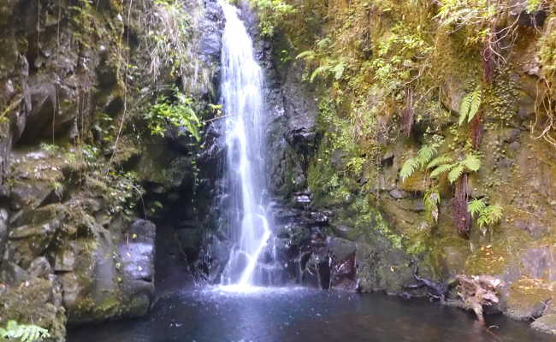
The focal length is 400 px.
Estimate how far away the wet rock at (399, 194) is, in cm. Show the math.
Edge pixels: (389, 192), (407, 195)
True size ≈ 38.6 cm
Size in pixels = √((407 − 389)² + (195 − 192)²) = 18 px
Depth = focal length × true size ÷ size in pixels = 400 × 38.6 ÷ 18 = 857.8 cm
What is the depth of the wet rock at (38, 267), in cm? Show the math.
Edge pixels: (27, 270), (51, 270)
True size ≈ 28.8 cm
Size in pixels = 51 − 27 = 24 px
Depth = focal length × true size ÷ size in pixels = 400 × 28.8 ÷ 24 = 480.0 cm
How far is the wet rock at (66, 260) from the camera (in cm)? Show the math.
Edge pixels: (65, 249), (65, 271)
True size ≈ 28.9 cm
Size in pixels = 271 − 249 = 22 px
Depth = focal length × true size ÷ size in pixels = 400 × 28.9 ÷ 22 = 525.5 cm
